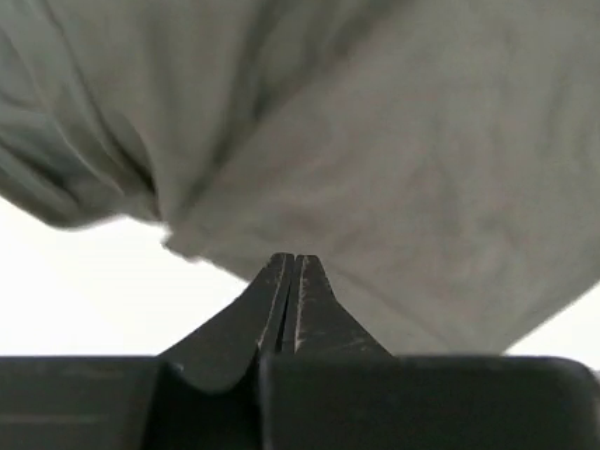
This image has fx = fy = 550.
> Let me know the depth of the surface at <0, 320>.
0.302 m
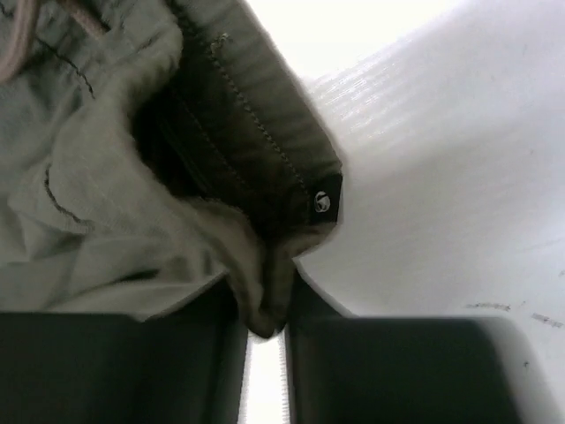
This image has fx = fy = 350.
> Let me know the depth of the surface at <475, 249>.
0.126 m
